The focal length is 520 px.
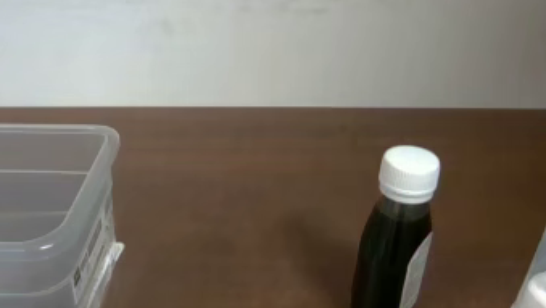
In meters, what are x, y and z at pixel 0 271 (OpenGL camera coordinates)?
(-0.129, -0.056, -0.234)

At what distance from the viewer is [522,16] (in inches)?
23.56

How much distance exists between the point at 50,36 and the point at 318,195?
36.5cm

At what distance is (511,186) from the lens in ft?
1.612

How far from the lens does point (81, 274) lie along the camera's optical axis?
0.271 meters

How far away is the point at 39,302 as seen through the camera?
0.819ft

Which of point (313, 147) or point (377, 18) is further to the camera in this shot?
point (377, 18)

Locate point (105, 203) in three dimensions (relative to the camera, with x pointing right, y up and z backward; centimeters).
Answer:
(-10.4, -3.1, -31.4)

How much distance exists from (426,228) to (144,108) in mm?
413

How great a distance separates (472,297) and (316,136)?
0.252 meters

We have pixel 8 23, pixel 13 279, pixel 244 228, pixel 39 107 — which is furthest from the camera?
pixel 39 107

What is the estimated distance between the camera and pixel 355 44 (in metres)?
0.607

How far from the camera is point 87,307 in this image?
0.969ft

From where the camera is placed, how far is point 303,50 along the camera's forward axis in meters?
0.608

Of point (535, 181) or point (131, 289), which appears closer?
point (131, 289)

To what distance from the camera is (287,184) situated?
1.561 feet

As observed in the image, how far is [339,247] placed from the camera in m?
0.400

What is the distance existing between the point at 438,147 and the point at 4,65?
502 millimetres

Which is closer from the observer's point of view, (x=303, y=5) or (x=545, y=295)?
(x=545, y=295)

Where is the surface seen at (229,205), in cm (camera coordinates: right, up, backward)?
(-3.8, -4.4, -44.2)

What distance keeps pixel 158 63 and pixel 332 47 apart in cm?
20.2

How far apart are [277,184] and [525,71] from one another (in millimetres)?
347

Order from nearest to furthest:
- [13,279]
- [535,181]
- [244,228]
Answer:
1. [13,279]
2. [244,228]
3. [535,181]
